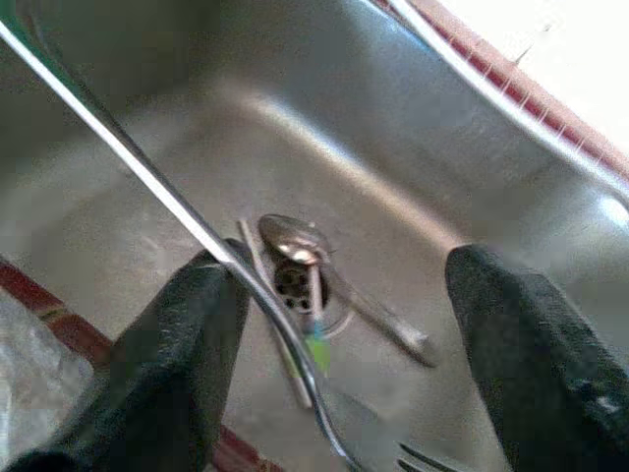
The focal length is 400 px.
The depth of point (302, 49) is 34 centimetres.
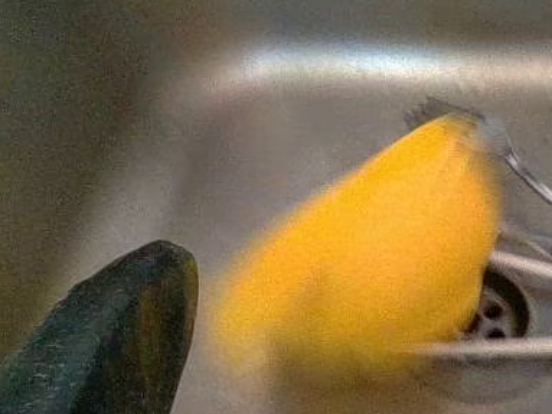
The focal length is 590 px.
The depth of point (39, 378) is 6 centimetres.
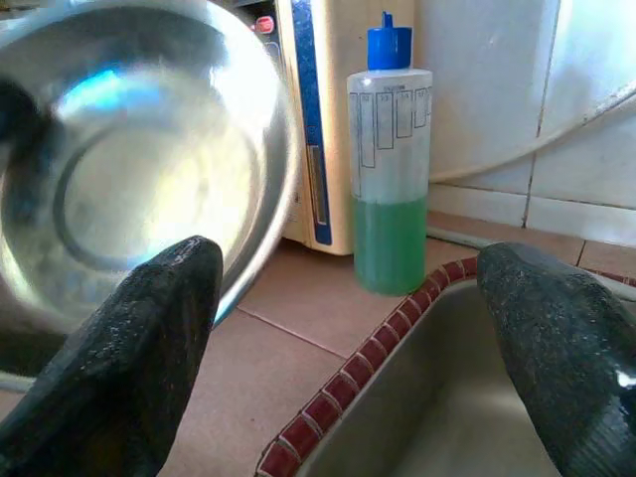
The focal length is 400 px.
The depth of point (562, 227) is 39 centimetres.
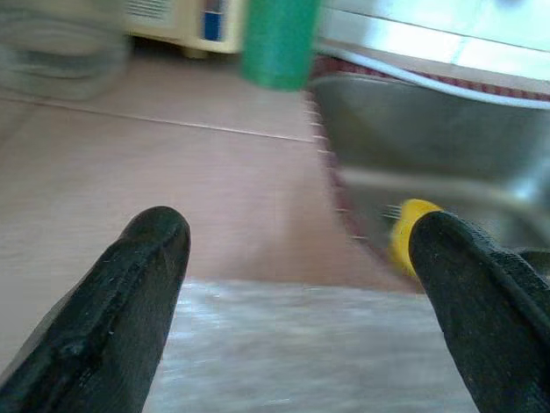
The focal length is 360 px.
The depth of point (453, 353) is 8 centimetres.
